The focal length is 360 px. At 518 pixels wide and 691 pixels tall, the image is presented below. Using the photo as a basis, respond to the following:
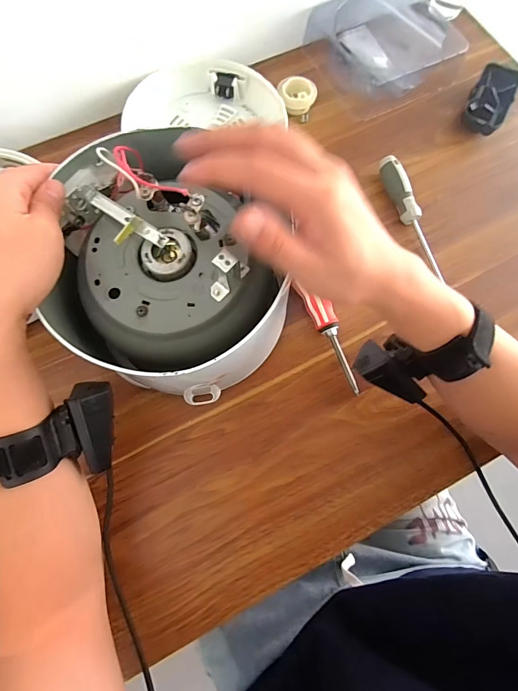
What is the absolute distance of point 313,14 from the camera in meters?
0.503

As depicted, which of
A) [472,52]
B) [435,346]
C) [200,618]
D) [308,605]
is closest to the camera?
[435,346]

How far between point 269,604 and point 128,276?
44.0 centimetres

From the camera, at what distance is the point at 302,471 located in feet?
1.225

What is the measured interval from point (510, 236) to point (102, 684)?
62.0 cm

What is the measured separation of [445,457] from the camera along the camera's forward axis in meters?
0.381

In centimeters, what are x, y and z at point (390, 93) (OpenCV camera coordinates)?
(18.5, -35.4, 50.2)

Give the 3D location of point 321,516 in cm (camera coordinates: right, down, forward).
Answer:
(6.2, 16.9, 36.2)

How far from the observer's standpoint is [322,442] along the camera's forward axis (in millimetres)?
382

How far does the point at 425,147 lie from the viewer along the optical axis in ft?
1.641

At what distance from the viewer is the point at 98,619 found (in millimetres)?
286

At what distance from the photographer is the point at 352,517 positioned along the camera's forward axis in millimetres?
365

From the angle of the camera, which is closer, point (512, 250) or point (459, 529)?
point (512, 250)

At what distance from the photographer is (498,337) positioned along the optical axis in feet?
1.021

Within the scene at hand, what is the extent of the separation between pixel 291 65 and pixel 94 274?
49.1cm

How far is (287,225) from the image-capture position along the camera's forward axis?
214mm

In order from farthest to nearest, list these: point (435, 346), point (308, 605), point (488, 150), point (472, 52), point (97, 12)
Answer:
1. point (97, 12)
2. point (472, 52)
3. point (488, 150)
4. point (308, 605)
5. point (435, 346)

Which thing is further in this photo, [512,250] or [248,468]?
[512,250]

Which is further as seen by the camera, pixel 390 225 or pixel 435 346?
pixel 390 225

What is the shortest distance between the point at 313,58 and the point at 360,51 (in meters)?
0.071

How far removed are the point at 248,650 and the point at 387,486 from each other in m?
0.266

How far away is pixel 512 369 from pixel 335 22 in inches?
20.61

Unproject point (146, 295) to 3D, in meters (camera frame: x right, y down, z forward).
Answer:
(-0.090, -0.040, 0.284)
